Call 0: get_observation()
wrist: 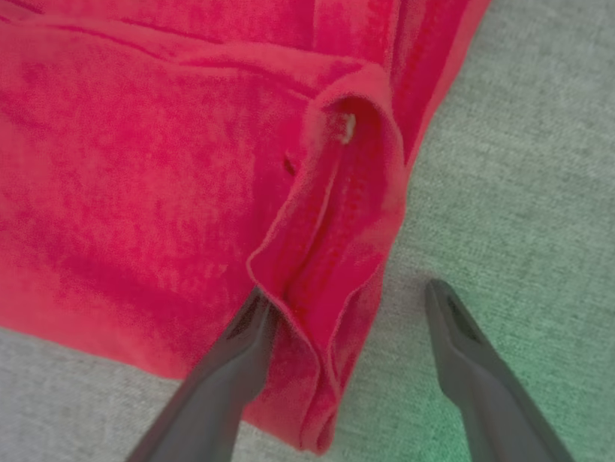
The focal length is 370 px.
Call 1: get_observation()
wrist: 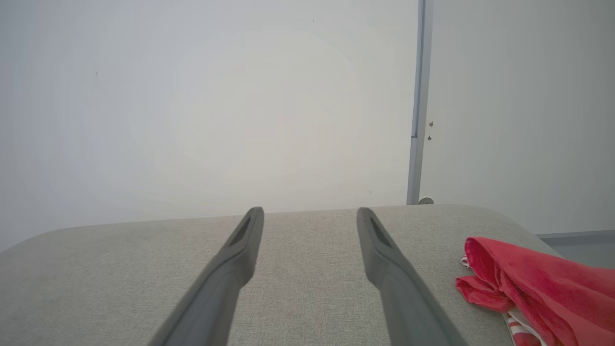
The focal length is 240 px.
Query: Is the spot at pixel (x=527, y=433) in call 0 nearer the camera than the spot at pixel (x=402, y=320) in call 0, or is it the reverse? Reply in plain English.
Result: Between the spot at pixel (x=527, y=433) in call 0 and the spot at pixel (x=402, y=320) in call 0, the one closer to the camera is the spot at pixel (x=527, y=433) in call 0.
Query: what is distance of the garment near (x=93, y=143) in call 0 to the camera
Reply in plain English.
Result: The depth at the garment near (x=93, y=143) in call 0 is 10.0 cm.
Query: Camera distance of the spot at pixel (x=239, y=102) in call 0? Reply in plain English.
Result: Relative to the camera, the spot at pixel (x=239, y=102) in call 0 sits at a depth of 9.3 cm.
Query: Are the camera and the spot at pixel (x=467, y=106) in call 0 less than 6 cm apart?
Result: no
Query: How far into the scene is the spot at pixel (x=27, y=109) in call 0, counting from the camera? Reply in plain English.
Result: The depth at the spot at pixel (x=27, y=109) in call 0 is 10.2 cm.
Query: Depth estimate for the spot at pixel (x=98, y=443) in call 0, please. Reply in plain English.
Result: The depth at the spot at pixel (x=98, y=443) in call 0 is 11.6 cm.
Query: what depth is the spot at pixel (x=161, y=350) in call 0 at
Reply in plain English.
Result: Along the camera's viewing axis, the spot at pixel (x=161, y=350) in call 0 is 9.9 cm out.
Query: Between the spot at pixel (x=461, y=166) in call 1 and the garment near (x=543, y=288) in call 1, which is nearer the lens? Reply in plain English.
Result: Of the garment near (x=543, y=288) in call 1 and the spot at pixel (x=461, y=166) in call 1, the lower depth value goes to the garment near (x=543, y=288) in call 1.
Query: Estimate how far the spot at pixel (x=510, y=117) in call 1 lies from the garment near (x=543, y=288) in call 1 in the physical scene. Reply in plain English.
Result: Going straight from the garment near (x=543, y=288) in call 1 to the spot at pixel (x=510, y=117) in call 1 covers 53.9 cm.
